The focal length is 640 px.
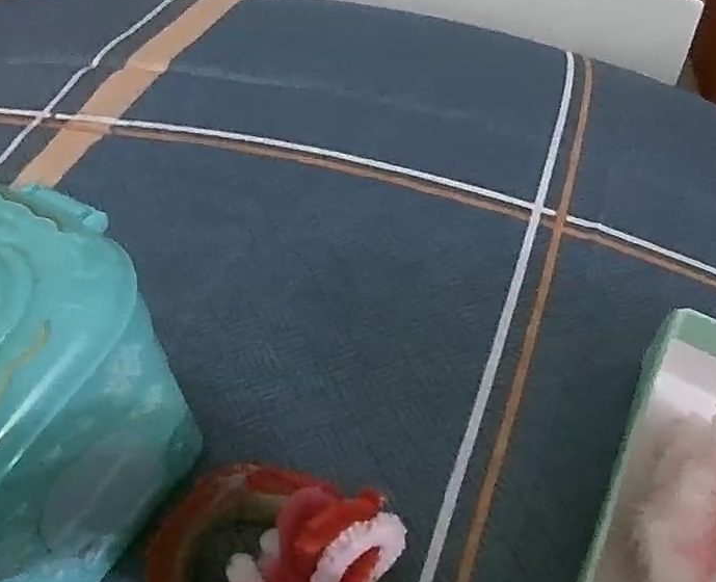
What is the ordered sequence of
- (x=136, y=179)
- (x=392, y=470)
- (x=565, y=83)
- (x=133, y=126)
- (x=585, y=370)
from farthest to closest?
1. (x=565, y=83)
2. (x=133, y=126)
3. (x=136, y=179)
4. (x=585, y=370)
5. (x=392, y=470)

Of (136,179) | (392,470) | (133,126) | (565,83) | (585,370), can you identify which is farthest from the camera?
(565,83)

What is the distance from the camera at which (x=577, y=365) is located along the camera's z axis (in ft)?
0.658

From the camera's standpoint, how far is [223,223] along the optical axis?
0.237m

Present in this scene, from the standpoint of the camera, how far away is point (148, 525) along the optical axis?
0.167m

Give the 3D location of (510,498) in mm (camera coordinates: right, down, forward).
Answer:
(45, 57, 172)

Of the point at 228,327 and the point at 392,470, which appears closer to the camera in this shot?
the point at 392,470

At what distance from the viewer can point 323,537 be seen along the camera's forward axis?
0.112 metres

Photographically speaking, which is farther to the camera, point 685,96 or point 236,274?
point 685,96

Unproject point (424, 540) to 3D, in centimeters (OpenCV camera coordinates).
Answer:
(1.9, 6.7, 16.4)

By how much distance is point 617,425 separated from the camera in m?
0.187

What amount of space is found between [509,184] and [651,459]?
124 mm

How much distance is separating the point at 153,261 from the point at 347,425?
9.7cm

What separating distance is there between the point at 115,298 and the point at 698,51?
0.508 m

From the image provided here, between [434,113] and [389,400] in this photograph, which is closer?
[389,400]

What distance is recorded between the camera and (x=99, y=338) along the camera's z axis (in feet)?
0.377

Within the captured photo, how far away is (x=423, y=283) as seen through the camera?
22.0 centimetres

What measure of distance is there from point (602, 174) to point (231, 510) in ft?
0.677

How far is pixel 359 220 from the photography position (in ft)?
0.779

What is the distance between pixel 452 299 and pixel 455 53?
0.168 m

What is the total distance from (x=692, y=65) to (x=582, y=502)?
0.441m

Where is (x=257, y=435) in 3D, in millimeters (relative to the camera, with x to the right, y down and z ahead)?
(-30, 43, 184)

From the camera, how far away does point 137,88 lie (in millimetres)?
299
